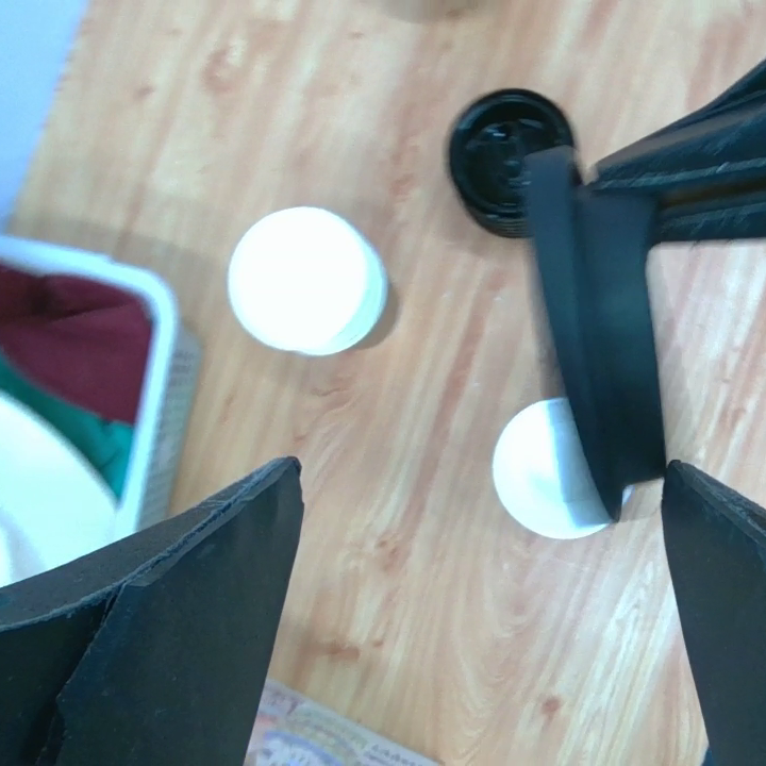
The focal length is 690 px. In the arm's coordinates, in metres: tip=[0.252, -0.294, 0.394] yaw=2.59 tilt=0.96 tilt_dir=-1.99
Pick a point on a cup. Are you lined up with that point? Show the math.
Cup: pixel (536, 487)
Spot straight below the gripper: (571, 454)
Offset right in the image ~ -0.018 m
Offset up in the image ~ -0.020 m
Image right, in the arm's axes = (cos(yaw), sin(yaw)) = (cos(2.59), sin(2.59)) = (-0.852, 0.524)
Image up, in the arm's axes = (-sin(yaw), cos(yaw)) = (-0.524, -0.852)
Move = offset right * image right + offset up * image up = -0.018 * (-0.852, 0.524) + (-0.020) * (-0.524, -0.852) = (0.026, 0.008) m
Goal = tip + move = (0.252, -0.294) + (0.026, 0.008) = (0.278, -0.286) m
Distance to move = sqrt(0.026**2 + 0.008**2) = 0.027 m
Lined up (within 0.02 m)? 0.027 >= 0.02, so no
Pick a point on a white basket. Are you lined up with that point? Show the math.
White basket: pixel (164, 344)
Spot straight below the gripper: (571, 454)
Offset right in the image ~ -0.271 m
Offset up in the image ~ 0.072 m
Image right, in the arm's axes = (cos(yaw), sin(yaw)) = (cos(2.59), sin(2.59)) = (-0.852, 0.524)
Image up, in the arm's axes = (-sin(yaw), cos(yaw)) = (-0.524, -0.852)
Move = offset right * image right + offset up * image up = -0.271 * (-0.852, 0.524) + 0.072 * (-0.524, -0.852) = (0.193, -0.203) m
Goal = tip + move = (0.252, -0.294) + (0.193, -0.203) = (0.445, -0.497) m
Distance to move = sqrt(0.193**2 + (-0.203)**2) = 0.280 m
Lined up (within 0.02 m)? 0.280 >= 0.02, so no
